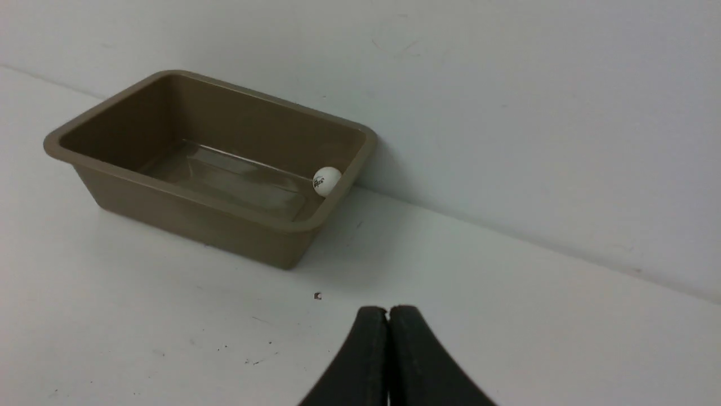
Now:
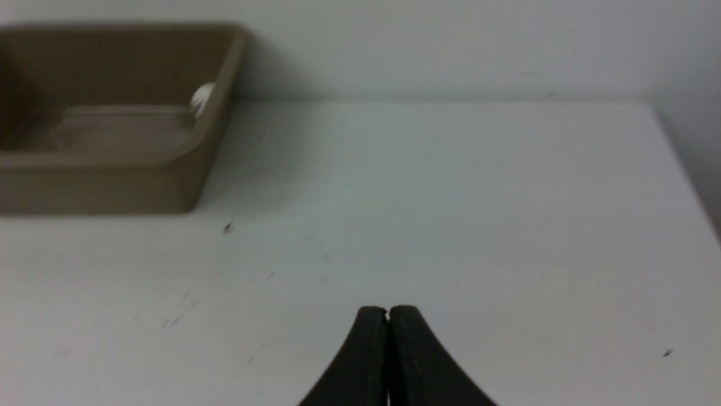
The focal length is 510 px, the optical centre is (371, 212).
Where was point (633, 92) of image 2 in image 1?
out of view
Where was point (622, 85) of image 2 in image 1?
out of view
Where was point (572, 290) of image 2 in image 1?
[659, 389]
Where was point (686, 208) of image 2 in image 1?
out of view
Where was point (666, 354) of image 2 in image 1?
out of view
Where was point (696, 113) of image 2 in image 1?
out of view
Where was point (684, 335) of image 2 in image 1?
out of view
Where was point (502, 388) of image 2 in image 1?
out of view
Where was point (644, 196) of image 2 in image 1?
out of view
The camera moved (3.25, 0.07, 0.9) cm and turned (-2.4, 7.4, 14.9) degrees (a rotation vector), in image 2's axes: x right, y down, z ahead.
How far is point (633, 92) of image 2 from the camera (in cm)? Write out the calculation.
Match in image 1: out of view, so can't triangulate
Depth ≈ 62.1 cm
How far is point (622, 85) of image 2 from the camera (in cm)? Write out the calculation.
Match in image 1: out of view, so can't triangulate
Depth ≈ 61.7 cm
